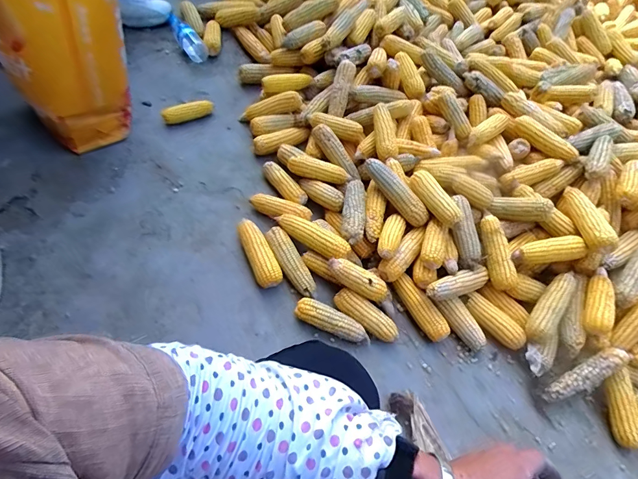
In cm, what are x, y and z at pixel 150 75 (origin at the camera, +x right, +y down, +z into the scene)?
(-53.2, -51.6, 118.8)

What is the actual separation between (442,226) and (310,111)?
0.490 metres

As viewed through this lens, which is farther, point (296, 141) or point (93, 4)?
point (296, 141)

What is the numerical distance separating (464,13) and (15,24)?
1450 mm

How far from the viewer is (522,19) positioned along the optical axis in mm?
1454

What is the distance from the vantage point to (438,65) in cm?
114.0

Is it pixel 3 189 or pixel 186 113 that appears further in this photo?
pixel 186 113

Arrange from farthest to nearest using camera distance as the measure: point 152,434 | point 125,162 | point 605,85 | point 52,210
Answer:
point 605,85 → point 125,162 → point 52,210 → point 152,434

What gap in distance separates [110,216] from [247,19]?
0.858 metres

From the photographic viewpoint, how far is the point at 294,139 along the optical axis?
105.1 cm

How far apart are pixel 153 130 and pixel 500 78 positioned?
1021 mm

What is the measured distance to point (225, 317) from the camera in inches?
33.25

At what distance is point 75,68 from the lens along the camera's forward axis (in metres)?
0.926

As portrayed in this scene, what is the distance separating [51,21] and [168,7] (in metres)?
0.599

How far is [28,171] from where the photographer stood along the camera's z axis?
2.978 feet

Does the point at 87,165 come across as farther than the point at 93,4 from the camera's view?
Yes

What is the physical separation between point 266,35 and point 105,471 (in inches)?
52.75

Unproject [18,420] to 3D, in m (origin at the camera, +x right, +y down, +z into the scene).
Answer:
(-0.137, 0.082, 0.171)

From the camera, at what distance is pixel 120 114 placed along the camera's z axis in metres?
0.973

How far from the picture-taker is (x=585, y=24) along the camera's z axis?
142.6 centimetres

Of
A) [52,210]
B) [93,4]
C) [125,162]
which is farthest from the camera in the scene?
[125,162]

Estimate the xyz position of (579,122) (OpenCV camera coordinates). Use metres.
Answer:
(0.738, -0.332, 1.068)

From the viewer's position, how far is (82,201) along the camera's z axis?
2.927 feet
